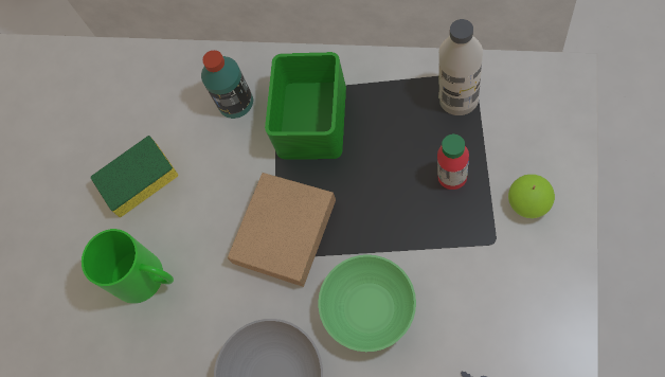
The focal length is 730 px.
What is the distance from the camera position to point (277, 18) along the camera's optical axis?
5.500ft

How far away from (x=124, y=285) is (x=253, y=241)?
0.188 metres

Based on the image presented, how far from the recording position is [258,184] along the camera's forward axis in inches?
42.55

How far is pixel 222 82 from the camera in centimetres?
107.5

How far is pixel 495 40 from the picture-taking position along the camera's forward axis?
1651mm

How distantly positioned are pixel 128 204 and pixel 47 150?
7.83 inches

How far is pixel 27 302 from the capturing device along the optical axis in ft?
3.600

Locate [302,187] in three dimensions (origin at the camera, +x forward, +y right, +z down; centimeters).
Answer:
(106.9, -4.4, -0.1)

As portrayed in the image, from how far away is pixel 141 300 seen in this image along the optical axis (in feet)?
3.493

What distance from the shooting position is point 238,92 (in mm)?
1110

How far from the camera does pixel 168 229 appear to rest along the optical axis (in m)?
1.110

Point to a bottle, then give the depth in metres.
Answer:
(226, 85), 1.079 metres

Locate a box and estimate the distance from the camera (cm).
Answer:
[282,229], 105.0 cm

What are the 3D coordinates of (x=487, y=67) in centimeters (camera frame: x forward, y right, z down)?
(113.9, 23.9, -18.8)

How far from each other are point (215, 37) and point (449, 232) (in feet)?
3.190

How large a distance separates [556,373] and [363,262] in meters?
0.284

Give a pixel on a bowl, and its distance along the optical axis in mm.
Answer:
(366, 303), 1023 mm
